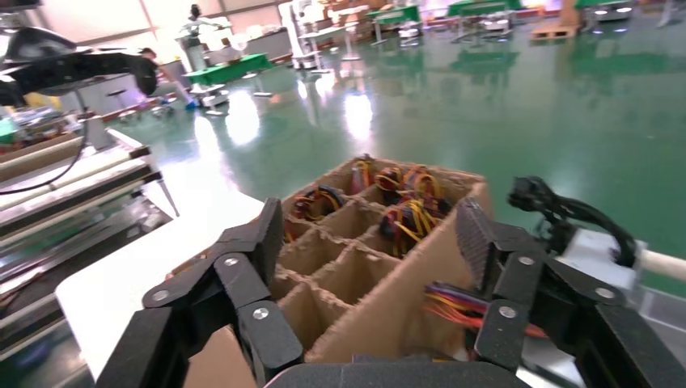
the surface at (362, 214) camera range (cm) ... 49.7
